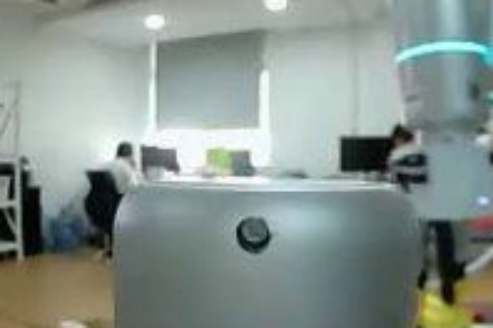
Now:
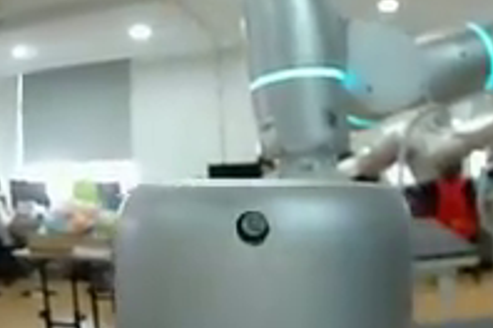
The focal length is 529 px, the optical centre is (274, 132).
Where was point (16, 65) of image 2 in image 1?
[149, 35]
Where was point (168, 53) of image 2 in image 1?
[303, 24]
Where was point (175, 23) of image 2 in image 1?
out of view
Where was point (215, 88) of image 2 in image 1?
[350, 59]
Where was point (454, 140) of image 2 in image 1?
out of view
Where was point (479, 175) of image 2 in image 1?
out of view
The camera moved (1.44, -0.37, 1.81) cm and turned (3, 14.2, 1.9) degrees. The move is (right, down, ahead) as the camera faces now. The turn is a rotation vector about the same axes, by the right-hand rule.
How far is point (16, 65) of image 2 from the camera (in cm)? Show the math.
In image 1: (149, 35)
Lens distortion: too large to triangulate
Estimated depth ≈ 526.7 cm
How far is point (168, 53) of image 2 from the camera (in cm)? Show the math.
In image 1: (303, 24)
Lens distortion: small
Without the rotation = (303, 24) rotated by (-3, -14.2, -1.9) degrees = (168, 52)
Shift in y = 52 − 53 = -1 px, too small to triangulate
Estimated depth ≈ 527.2 cm
